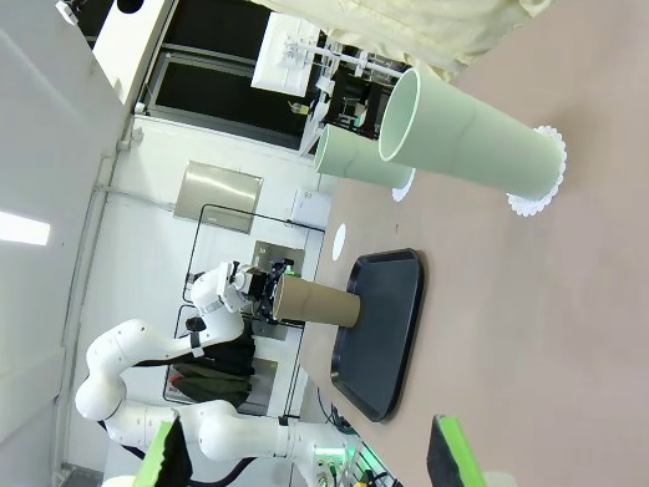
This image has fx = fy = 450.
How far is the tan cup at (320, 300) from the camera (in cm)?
87.8
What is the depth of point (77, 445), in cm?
428.0
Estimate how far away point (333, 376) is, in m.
0.901
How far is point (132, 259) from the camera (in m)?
4.340
